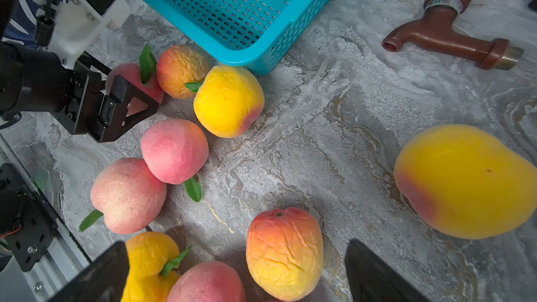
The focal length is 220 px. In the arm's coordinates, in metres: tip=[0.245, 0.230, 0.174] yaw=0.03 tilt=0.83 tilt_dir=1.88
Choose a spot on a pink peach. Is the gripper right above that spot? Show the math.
Pink peach: pixel (206, 298)
Spot straight below the gripper: (274, 232)
Gap right in the image ≈ -0.060 m
Gap up in the image ≈ -0.050 m
Image right, in the arm's axes = (cos(yaw), sin(yaw)) = (cos(0.03), sin(0.03)) = (1.000, 0.030)
Image up, in the arm's axes = (-sin(yaw), cos(yaw)) = (-0.030, 1.000)
Move = gap right * image right + gap up * image up = -0.060 * (1.000, 0.030) + (-0.050) * (-0.030, 1.000) = (-0.058, -0.052) m
New position = tip + move = (0.245, 0.230) + (-0.058, -0.052) = (0.187, 0.178) m
Length of the move = sqrt((-0.058)^2 + (-0.052)^2) = 0.078 m
Lined up (within 0.02 m)? 0.078 >= 0.02, so no
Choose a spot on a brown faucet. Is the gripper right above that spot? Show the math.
Brown faucet: pixel (429, 32)
Spot straight below the gripper: (274, 232)
Gap right in the image ≈ 0.164 m
Gap up in the image ≈ 0.180 m
Image right, in the arm's axes = (cos(yaw), sin(yaw)) = (cos(0.03), sin(0.03)) = (1.000, 0.030)
Image up, in the arm's axes = (-sin(yaw), cos(yaw)) = (-0.030, 1.000)
Move = gap right * image right + gap up * image up = 0.164 * (1.000, 0.030) + 0.180 * (-0.030, 1.000) = (0.159, 0.185) m
New position = tip + move = (0.245, 0.230) + (0.159, 0.185) = (0.404, 0.415) m
Length of the move = sqrt(0.159^2 + 0.185^2) = 0.244 m
Lined up (within 0.02 m)? 0.244 >= 0.02, so no
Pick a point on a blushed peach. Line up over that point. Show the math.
Blushed peach: pixel (175, 149)
Spot straight below the gripper: (274, 232)
Gap right in the image ≈ -0.101 m
Gap up in the image ≈ 0.072 m
Image right, in the arm's axes = (cos(yaw), sin(yaw)) = (cos(0.03), sin(0.03)) = (1.000, 0.030)
Image up, in the arm's axes = (-sin(yaw), cos(yaw)) = (-0.030, 1.000)
Move = gap right * image right + gap up * image up = -0.101 * (1.000, 0.030) + 0.072 * (-0.030, 1.000) = (-0.103, 0.069) m
New position = tip + move = (0.245, 0.230) + (-0.103, 0.069) = (0.142, 0.299) m
Length of the move = sqrt((-0.103)^2 + 0.069^2) = 0.124 m
Lined up before moving (within 0.02 m)? 0.124 >= 0.02, so no
